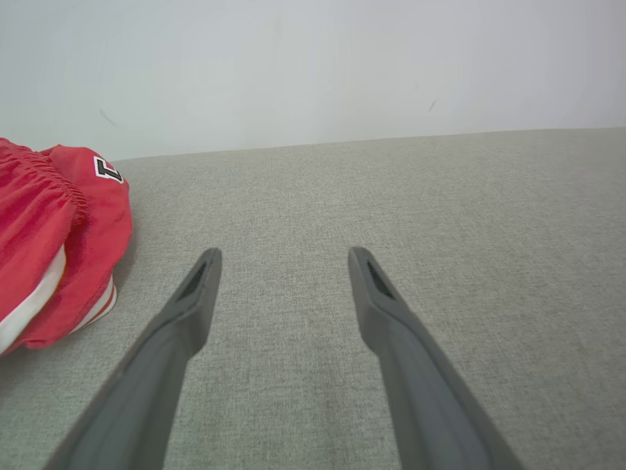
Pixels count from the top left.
Question: How far apart, point to point, are the spot at (x=501, y=113) and the spot at (x=36, y=27)? Use centimetres. Round it. Use a full sentence.
Answer: Measured in 3D, the distance from the spot at (x=501, y=113) to the spot at (x=36, y=27) is 77 cm.

Question: How far apart, point to point, are the spot at (x=302, y=160) and the spot at (x=503, y=313)? Use centimetres. Round it. Use a full sentence.
Answer: Measured in 3D, the distance from the spot at (x=302, y=160) to the spot at (x=503, y=313) is 24 cm.

Question: How far apart, point to point, are the spot at (x=497, y=93) and the spot at (x=294, y=379)? Use centimetres. Round it. Use a full sentence.
Answer: Measured in 3D, the distance from the spot at (x=497, y=93) to the spot at (x=294, y=379) is 62 cm.

Question: Checking: how far is the spot at (x=501, y=113) from my camera right now? Use centimetres. Round it. Use a full sentence.
Answer: From the lens, the spot at (x=501, y=113) is about 59 cm away.

Question: For this image, is the spot at (x=381, y=75) less than 30 cm away from the camera? Return a boolean.
Answer: False

Question: In this picture, how far from the camera is the spot at (x=503, y=313)? Use centimetres. Round it. Use a full sentence.
Answer: Looking through the camera, the spot at (x=503, y=313) is about 18 cm away.

